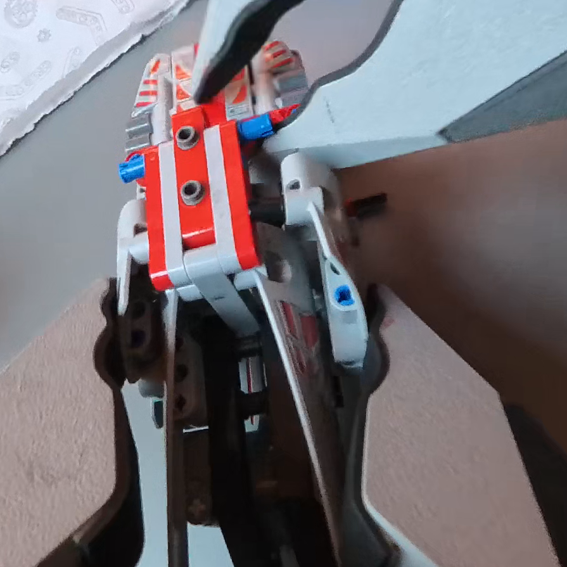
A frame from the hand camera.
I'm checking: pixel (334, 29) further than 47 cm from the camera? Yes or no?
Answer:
No
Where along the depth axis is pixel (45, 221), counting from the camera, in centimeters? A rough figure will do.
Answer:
25 cm
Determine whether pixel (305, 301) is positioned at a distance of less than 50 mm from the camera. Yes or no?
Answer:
No
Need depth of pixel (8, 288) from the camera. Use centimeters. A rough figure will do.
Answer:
23 cm
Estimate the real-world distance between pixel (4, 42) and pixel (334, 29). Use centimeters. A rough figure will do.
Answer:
17 cm
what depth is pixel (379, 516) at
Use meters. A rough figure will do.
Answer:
0.07 m
